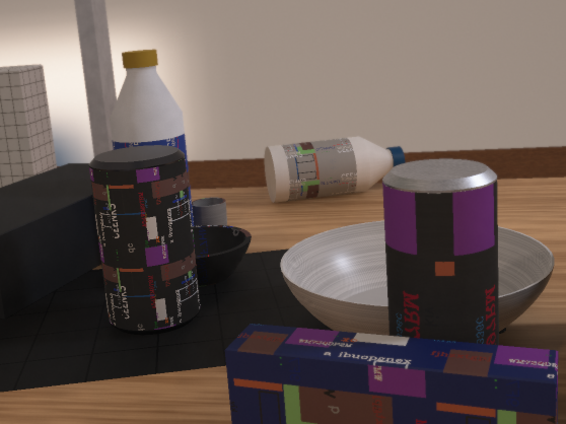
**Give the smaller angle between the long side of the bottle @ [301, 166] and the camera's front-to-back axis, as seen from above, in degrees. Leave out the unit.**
79

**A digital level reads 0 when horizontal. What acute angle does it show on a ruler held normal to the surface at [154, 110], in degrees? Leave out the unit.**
27

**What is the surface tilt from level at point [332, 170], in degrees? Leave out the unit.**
84

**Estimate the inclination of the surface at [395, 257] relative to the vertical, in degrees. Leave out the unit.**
0

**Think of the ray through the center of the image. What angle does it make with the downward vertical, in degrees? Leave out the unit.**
75

